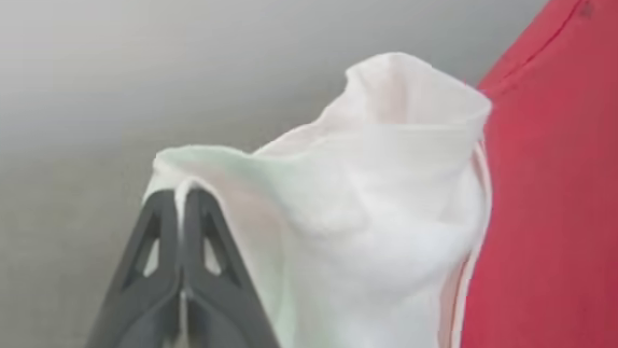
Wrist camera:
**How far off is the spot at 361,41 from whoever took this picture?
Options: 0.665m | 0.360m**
0.665m

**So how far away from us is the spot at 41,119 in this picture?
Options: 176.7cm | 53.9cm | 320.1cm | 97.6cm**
53.9cm

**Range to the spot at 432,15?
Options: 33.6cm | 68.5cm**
68.5cm

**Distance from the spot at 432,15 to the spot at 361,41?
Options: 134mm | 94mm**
94mm

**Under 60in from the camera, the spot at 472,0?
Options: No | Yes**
Yes

